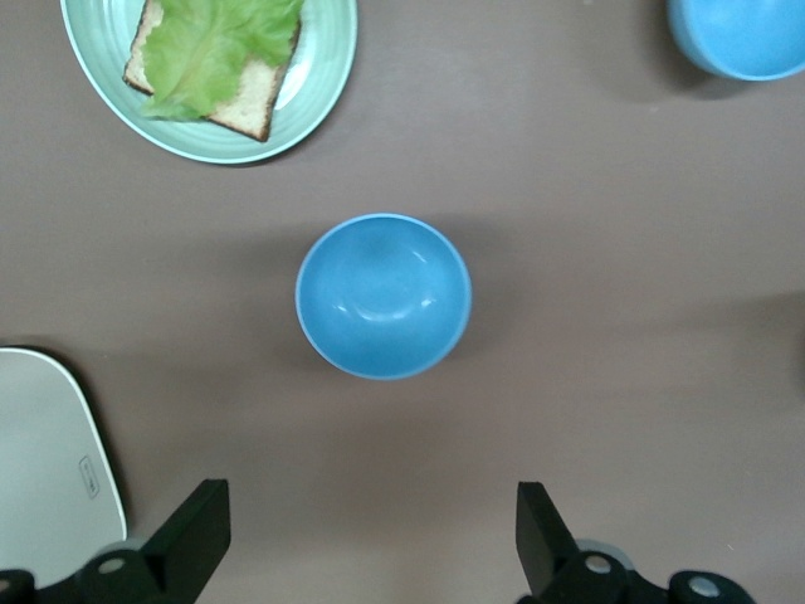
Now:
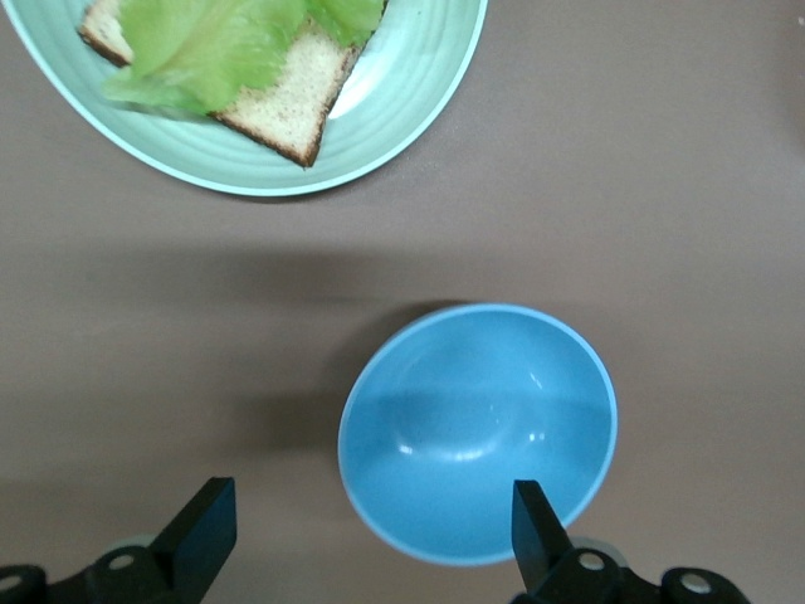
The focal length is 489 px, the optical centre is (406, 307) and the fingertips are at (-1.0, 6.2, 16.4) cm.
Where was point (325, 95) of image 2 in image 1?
[267, 96]
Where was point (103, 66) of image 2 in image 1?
[139, 96]
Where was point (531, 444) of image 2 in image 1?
[428, 306]
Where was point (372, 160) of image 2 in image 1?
[302, 131]
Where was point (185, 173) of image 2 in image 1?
[192, 154]
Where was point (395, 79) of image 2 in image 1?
[312, 80]
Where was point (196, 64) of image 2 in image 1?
[189, 89]
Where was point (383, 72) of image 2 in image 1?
[304, 76]
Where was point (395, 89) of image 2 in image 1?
[313, 86]
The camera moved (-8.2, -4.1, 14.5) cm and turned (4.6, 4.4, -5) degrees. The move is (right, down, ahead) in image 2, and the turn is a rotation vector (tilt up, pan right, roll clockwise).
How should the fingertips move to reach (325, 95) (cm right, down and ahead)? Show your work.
Match in image 1: (267, 96)
Lens distortion: small
Corrected for the turn = (267, 96) rotated by (-4.6, -4.4, 5) degrees = (248, 124)
Disparity in x = 248 - 325 = -77 px
Pixels from centre = 248 - 406 = -158 px
Depth = (focal length · move right - pixels from centre · move ahead) / disparity = (489 · (-8.2) - (-158) · 14.5) / (-77) = (-4009.8 - (-2291)) / (-77) = -1718.8 / (-77) = 22.3 cm
Right of the camera = (x - centre x) · depth / focal length = (325 - 406) · 22.3 / 489 = -3.7 cm
Down from the camera = (y - centre y) · depth / focal length = (95 - 307) · 22.3 / 489 = -9.7 cm
From the fingertips = (right, down, depth) - fingertips = (-3.7, -9.7, 22.3) - (-1.0, 6.2, 16.4) = (-2.7, -15.9, 5.9) cm
Would closing now pinch that exact spot? no
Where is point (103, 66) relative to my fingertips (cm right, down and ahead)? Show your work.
Match in image 1: (139, 96)
Lens distortion: small
Corrected for the turn = (139, 96) rotated by (-4.6, -4.4, 5) degrees = (116, 109)
Disparity in y = 109 - 66 = 43 px
Pixels from centre = 109 - 307 = -198 px
Depth = (focal length · move down - pixels from centre · move ahead) / disparity = (489 · (-4.1) - (-198) · 14.5) / 43 = (-2004.9 - (-2871)) / 43 = 866.1 / 43 = 20.1 cm
Right of the camera ≈ -12.6 cm
Down from the camera ≈ -10.1 cm
From the fingertips = (right, down, depth) - fingertips = (-12.6, -10.1, 20.1) - (-1.0, 6.2, 16.4) = (-11.6, -16.3, 3.7) cm
Would closing now pinch that exact spot? no
